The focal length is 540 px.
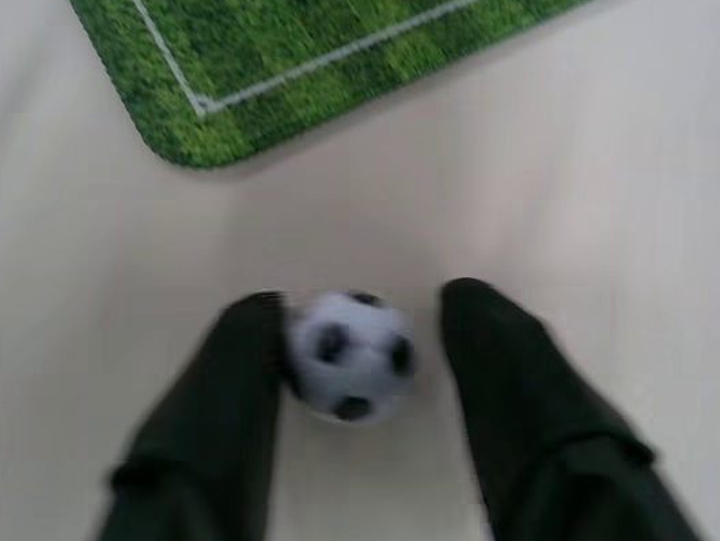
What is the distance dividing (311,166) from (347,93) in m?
0.019

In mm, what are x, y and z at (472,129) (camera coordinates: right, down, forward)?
(25, -31, 120)

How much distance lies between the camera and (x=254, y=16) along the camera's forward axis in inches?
4.58

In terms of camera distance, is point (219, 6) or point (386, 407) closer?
point (386, 407)

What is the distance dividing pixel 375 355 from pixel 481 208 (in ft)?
0.146

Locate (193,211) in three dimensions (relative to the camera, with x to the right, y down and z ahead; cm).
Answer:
(-3.4, -1.2, 10.9)

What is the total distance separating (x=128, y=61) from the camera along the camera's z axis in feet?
0.363

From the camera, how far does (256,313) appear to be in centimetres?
8.4

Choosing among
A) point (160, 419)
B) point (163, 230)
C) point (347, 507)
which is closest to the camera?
point (160, 419)

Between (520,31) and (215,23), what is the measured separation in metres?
0.071

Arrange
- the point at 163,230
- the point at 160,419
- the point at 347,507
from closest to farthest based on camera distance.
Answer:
the point at 160,419 → the point at 347,507 → the point at 163,230

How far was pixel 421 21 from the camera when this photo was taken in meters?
0.123

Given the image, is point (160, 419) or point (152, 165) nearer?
point (160, 419)

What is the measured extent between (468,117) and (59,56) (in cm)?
9.3

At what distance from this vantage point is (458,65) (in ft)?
0.404

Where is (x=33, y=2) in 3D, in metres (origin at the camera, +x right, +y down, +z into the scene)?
(-0.076, -0.062, 0.120)

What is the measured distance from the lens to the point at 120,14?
0.370ft

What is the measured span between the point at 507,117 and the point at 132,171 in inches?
3.26

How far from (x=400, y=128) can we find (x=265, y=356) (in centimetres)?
6.4

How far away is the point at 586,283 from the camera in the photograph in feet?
0.371

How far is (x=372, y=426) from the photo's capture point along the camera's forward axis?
0.096 meters

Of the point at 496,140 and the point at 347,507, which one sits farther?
the point at 496,140

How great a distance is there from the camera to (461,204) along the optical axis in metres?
0.115
